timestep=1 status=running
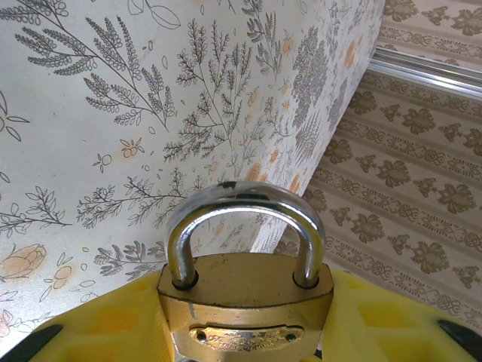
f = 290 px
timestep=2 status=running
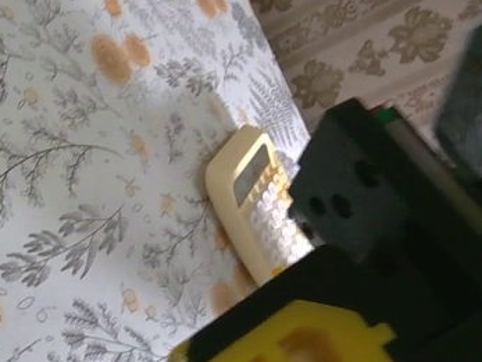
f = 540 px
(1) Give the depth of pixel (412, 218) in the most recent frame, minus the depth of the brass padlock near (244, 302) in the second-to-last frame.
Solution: 3.7 centimeters
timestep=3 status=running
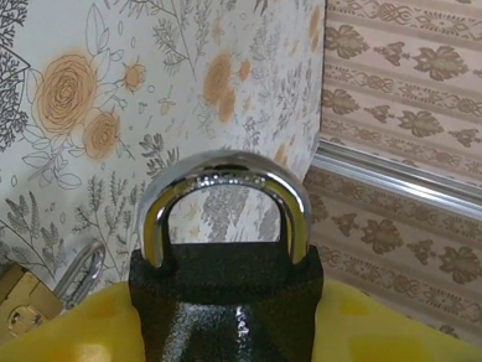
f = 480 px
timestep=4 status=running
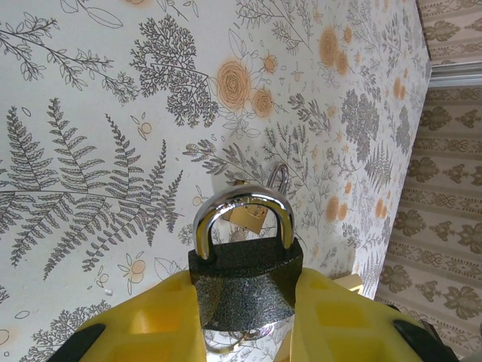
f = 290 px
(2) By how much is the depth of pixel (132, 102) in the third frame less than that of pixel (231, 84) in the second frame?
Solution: 28.2 centimeters
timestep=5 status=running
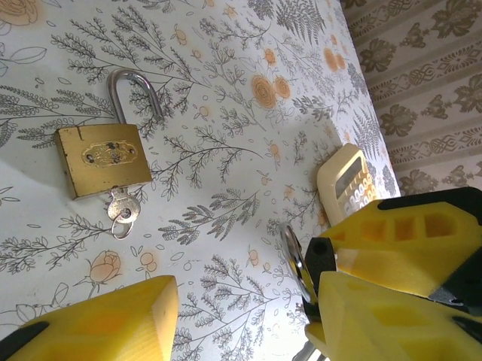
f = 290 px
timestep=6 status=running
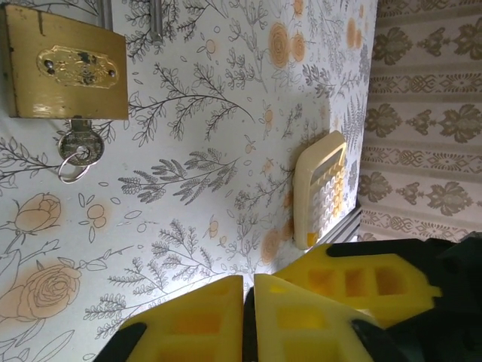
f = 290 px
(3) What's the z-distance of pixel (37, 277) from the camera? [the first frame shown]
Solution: approximately 13.9 centimeters
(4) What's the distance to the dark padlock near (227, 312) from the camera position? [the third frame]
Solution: approximately 8.2 centimeters
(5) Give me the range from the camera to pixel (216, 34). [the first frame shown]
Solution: approximately 17.6 centimeters
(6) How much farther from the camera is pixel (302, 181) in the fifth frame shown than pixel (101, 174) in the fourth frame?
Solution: 15.6 centimeters
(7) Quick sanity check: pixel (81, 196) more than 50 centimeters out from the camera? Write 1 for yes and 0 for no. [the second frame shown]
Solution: 0
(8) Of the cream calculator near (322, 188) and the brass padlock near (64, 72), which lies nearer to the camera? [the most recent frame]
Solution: the brass padlock
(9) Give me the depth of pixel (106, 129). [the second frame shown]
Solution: approximately 35.9 centimeters
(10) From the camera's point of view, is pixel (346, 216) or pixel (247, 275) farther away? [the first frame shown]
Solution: pixel (346, 216)
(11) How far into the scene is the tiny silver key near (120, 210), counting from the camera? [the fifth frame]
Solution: approximately 18.4 centimeters
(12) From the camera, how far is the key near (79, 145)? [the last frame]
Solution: approximately 13.2 centimeters
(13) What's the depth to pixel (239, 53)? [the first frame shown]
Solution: approximately 20.7 centimeters
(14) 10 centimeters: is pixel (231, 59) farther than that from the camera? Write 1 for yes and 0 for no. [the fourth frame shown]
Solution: 1
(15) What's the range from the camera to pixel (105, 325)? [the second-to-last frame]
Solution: approximately 7.3 centimeters
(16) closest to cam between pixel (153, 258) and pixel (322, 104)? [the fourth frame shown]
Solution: pixel (153, 258)
